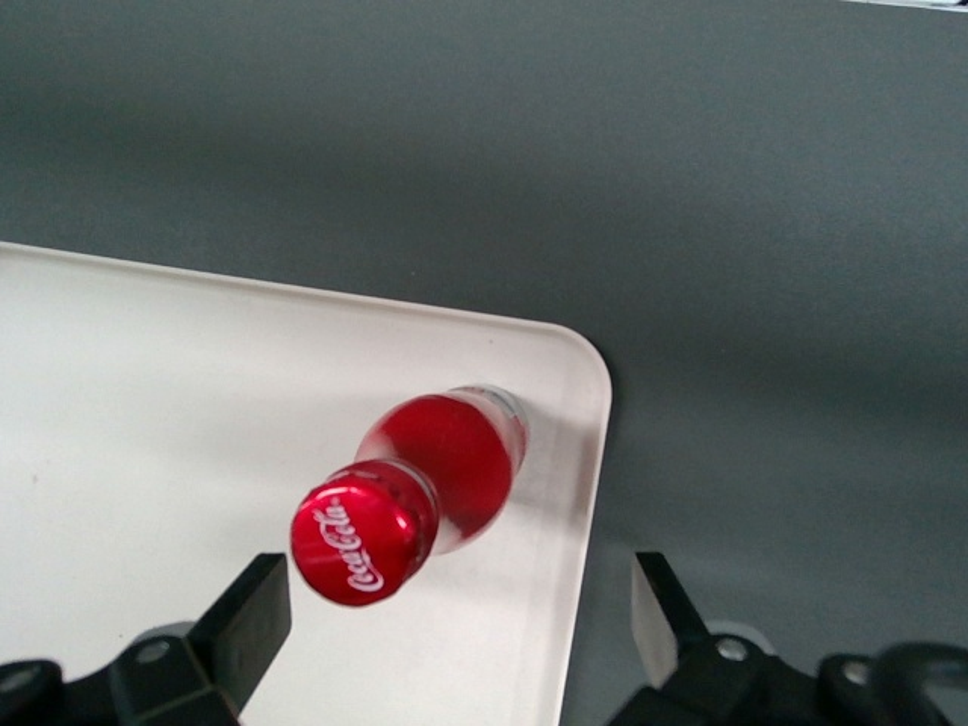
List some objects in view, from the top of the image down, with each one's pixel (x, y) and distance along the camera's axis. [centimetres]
- white plastic tray: [162, 430], 31.8 cm
- red Coca-Cola bottle: [436, 471], 16.1 cm

